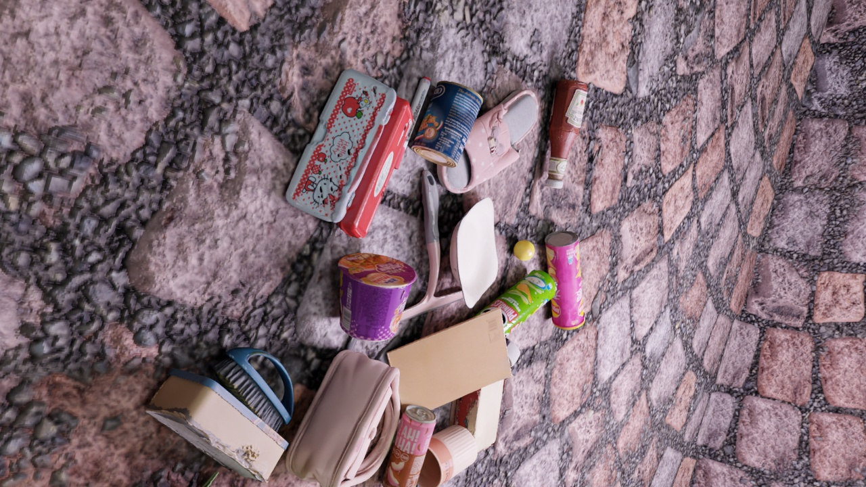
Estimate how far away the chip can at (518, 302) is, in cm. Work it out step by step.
Edge pixels: (503, 324), (556, 282)
Real size across the view ~ 12.9 cm
Size in pixels = sqrt((556 - 503)**2 + (324 - 282)**2) = 68 px
Focal length ~ 620 px
Distance = focal length * real size / size in pixels = 620 * 12.9 / 68 = 117.6 cm
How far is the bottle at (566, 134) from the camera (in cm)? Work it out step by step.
Edge pixels: (574, 80), (554, 188)
Real size across the view ~ 21.3 cm
Size in pixels = sqrt((574 - 554)**2 + (188 - 80)**2) = 110 px
Distance = focal length * real size / size in pixels = 620 * 21.3 / 110 = 120.1 cm
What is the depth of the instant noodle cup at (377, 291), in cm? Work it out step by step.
Edge pixels: (377, 254), (377, 341)
Real size across the view ~ 12.5 cm
Size in pixels = 341 - 254 = 87 px
Distance = focal length * real size / size in pixels = 620 * 12.5 / 87 = 89.1 cm
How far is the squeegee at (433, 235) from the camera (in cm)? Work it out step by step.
Edge pixels: (426, 168), (405, 320)
Real size across the view ~ 24.8 cm
Size in pixels = sqrt((426 - 405)**2 + (320 - 168)**2) = 153 px
Distance = focal length * real size / size in pixels = 620 * 24.8 / 153 = 100.5 cm
